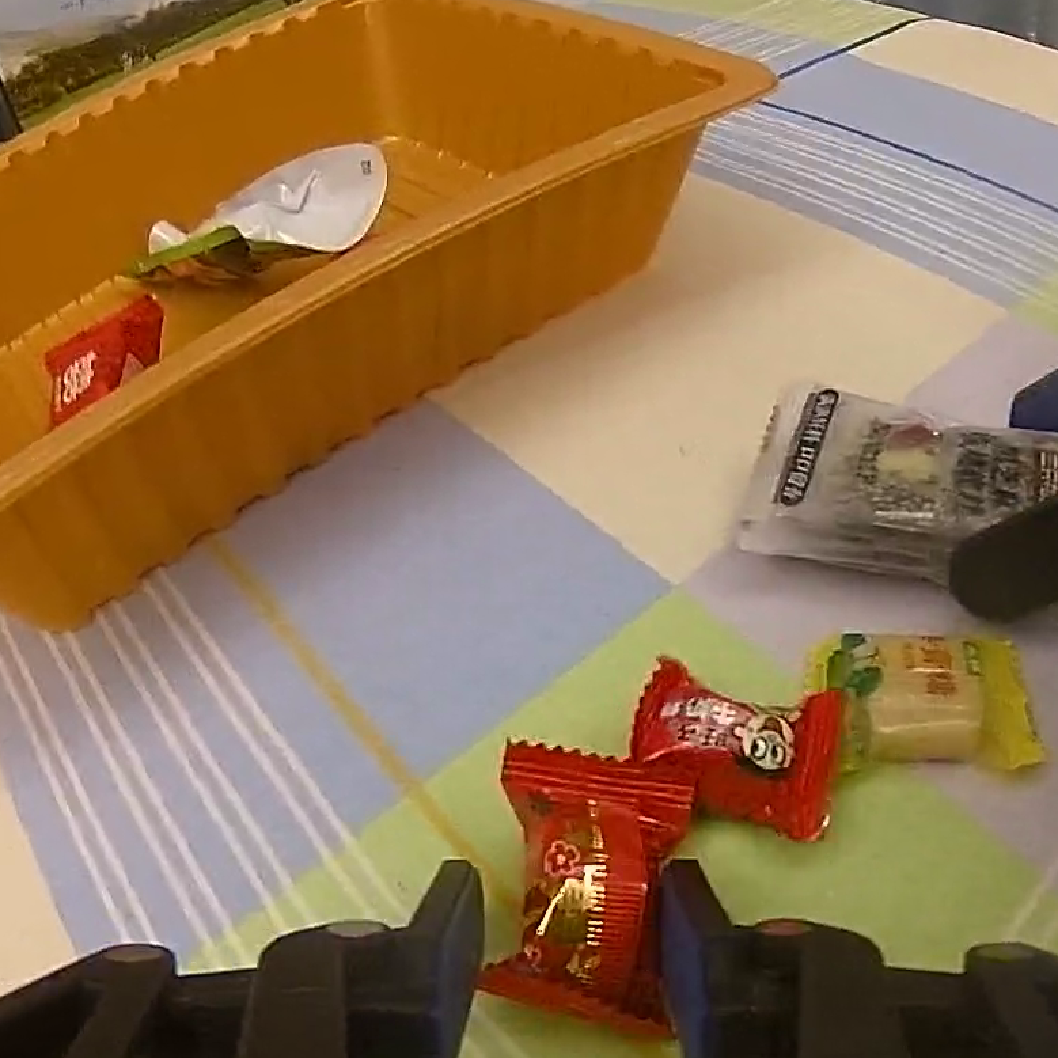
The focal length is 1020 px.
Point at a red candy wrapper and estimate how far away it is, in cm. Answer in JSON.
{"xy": [763, 762], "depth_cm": 17.0}
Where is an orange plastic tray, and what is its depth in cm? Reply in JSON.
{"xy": [469, 272], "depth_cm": 24.1}
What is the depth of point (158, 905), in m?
0.18
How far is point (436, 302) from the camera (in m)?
0.24
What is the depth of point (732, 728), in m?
0.17
